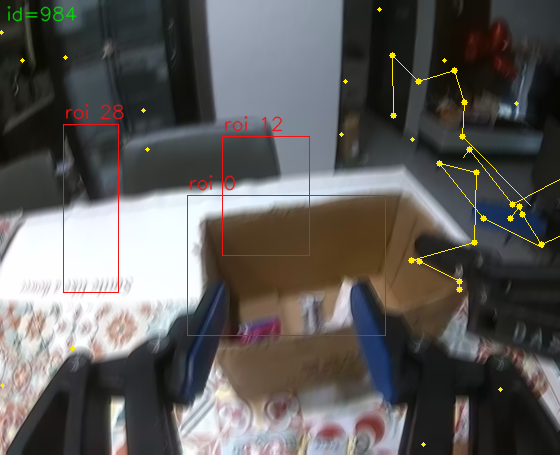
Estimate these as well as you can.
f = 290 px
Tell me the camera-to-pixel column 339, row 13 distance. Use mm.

I'd say 1010 millimeters.

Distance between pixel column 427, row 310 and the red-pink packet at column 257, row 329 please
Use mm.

Roughly 186 millimeters.

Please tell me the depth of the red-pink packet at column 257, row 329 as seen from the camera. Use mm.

It's about 315 millimeters away.

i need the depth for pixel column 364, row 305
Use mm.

Estimated at 104 millimeters.

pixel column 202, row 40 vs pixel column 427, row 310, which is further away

The farther one is pixel column 202, row 40.

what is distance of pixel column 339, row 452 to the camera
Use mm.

230 millimeters from the camera.

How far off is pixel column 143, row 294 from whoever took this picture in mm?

The depth is 402 millimeters.

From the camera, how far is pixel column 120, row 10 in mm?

Its depth is about 905 millimeters.

